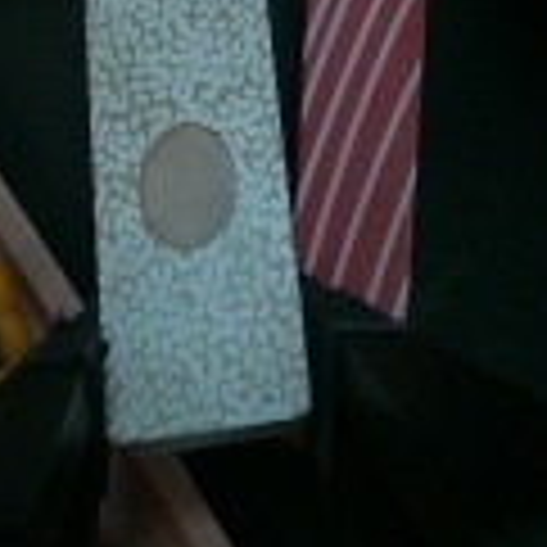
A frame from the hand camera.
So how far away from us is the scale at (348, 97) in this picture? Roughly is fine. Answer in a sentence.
I can't spot any scale.
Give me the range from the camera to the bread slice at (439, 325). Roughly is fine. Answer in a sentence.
I can't answer that: there isn't a bread slice in the photo.
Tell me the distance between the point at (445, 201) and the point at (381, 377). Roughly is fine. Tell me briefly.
Estimated: 7 cm.
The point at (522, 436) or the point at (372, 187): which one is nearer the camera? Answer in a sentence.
The closer one is the point at (522, 436).
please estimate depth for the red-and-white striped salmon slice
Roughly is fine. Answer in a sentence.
The camera is 15 cm from the red-and-white striped salmon slice.
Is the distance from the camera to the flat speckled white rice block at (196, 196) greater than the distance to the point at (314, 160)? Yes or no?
No.
